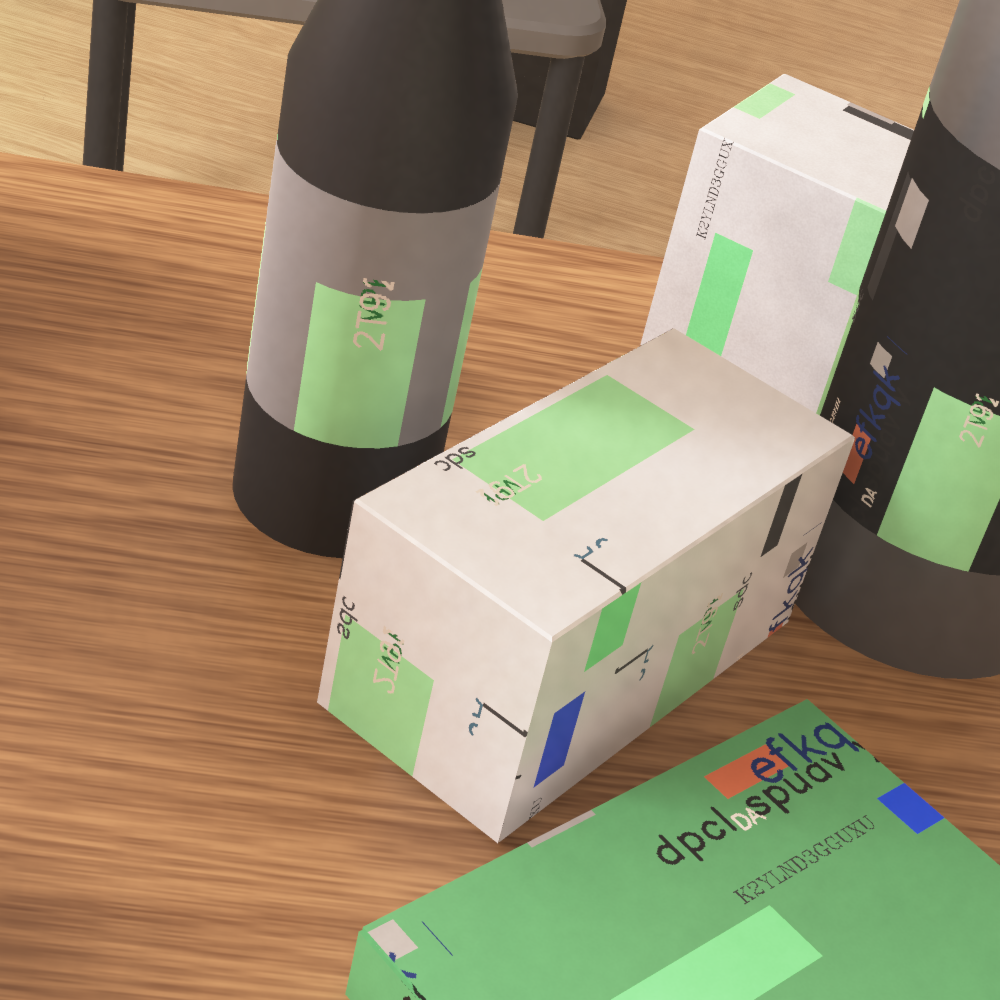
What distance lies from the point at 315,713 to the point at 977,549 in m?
0.188

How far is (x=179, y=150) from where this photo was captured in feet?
7.513

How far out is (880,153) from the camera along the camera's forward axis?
0.647 metres

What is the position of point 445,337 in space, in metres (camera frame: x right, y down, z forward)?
(-0.015, -0.044, 0.535)

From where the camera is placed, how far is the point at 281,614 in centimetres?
54.7

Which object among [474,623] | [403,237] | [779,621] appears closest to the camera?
[474,623]

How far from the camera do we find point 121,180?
71.3 centimetres

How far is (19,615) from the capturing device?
1.730 feet

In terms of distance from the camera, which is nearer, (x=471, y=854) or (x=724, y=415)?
(x=471, y=854)

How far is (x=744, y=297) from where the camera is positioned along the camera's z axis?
65.7 centimetres

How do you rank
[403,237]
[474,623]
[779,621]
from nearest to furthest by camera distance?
[474,623]
[403,237]
[779,621]

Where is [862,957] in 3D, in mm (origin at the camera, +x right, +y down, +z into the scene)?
(83, 105, 457)

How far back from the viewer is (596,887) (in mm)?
459

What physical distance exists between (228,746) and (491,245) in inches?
10.96

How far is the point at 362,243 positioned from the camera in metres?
0.506

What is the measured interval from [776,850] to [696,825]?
0.066 feet

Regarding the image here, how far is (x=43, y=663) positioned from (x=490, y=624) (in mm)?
128

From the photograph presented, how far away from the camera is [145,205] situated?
0.702m

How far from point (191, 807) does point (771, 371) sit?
271 millimetres

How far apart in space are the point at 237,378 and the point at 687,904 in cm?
25.1

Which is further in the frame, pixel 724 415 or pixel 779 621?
pixel 779 621

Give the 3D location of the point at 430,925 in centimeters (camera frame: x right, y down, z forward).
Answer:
(-1.5, 9.5, 44.1)
